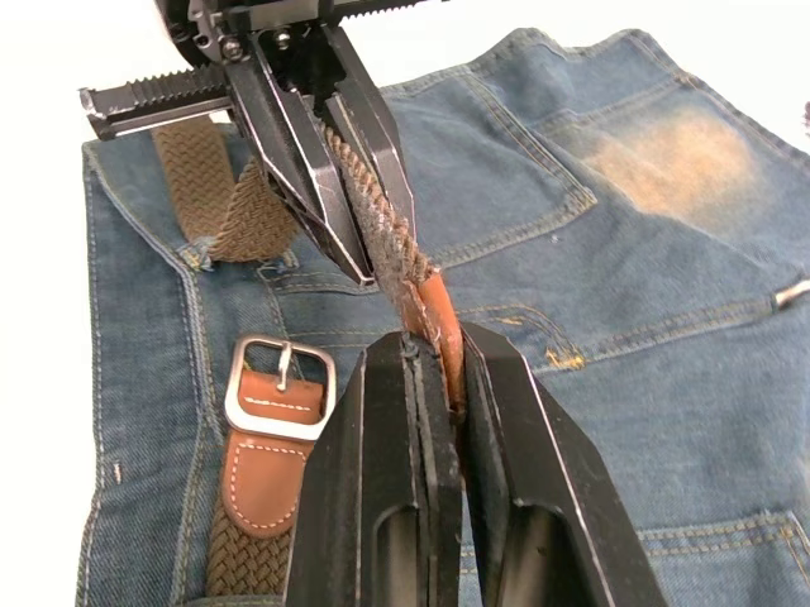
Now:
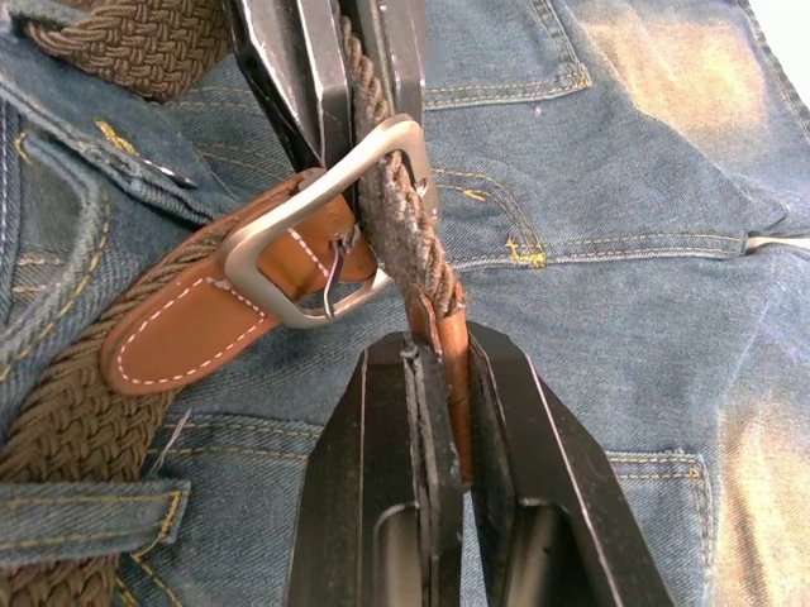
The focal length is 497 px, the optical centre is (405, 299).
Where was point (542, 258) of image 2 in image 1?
[580, 360]
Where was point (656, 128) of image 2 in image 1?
[660, 222]
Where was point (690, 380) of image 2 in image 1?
[754, 440]
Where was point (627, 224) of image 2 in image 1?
[651, 314]
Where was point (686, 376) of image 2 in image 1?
[749, 438]
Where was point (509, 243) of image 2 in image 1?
[548, 353]
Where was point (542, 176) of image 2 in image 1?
[569, 290]
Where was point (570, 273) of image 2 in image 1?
[608, 368]
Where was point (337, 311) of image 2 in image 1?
hidden
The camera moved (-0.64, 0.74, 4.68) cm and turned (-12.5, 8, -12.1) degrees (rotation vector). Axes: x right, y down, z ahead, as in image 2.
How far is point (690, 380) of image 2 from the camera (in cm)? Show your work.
Same point in image 1: (754, 440)
Lens distortion: small
With the camera's turn undone = (754, 440) rotated by (12.5, -8, 12.1) degrees = (625, 376)
Shift in x = 625 - 690 = -65 px
Pixels from centre = 625 - 405 = 220 px
Depth = (focal length × move right - pixels from centre × move ahead) / shift = (497 × (-0.64) - 220 × 4.68) / (-65) = (-318.08 - 1029.6) / (-65) = -1347.68 / (-65) = 20.7 cm
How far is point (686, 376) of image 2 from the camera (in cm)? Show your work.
Same point in image 1: (749, 438)
Lens distortion: small
With the camera's turn undone = (749, 438) rotated by (12.5, -8, 12.1) degrees = (622, 374)
Shift in x = 622 - 686 = -64 px
Pixels from centre = 622 - 405 = 217 px
Depth = (focal length × move right - pixels from centre × move ahead) / shift = (497 × (-0.64) - 217 × 4.68) / (-64) = (-318.08 - 1015.56) / (-64) = -1333.64 / (-64) = 20.8 cm
